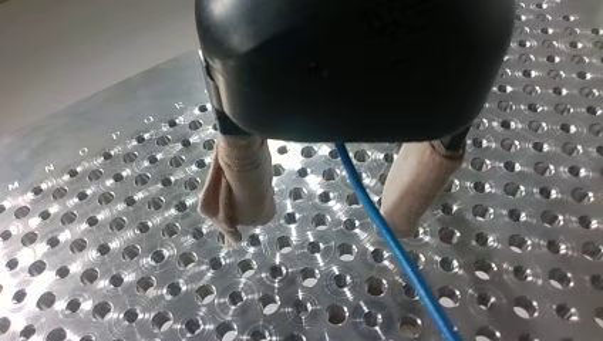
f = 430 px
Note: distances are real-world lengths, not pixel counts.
**Can you estimate how far the spot at pixel 148,318 is from the spot at pixel 481,210?**
0.153 m

**How much is the distance from the spot at pixel 115,291 to the spot at pixel 147,317?**
0.021 m

**Is the spot at pixel 144,176 or the spot at pixel 148,318 the nearer one?**
The spot at pixel 148,318

**Identify the one closer to the camera: the spot at pixel 147,317 or the spot at pixel 117,188.**
The spot at pixel 147,317

**What depth does the camera see the spot at pixel 115,291 at?**
0.191 m

**which of the spot at pixel 34,43 and the spot at pixel 481,210 does the camera see from farther away**
The spot at pixel 34,43

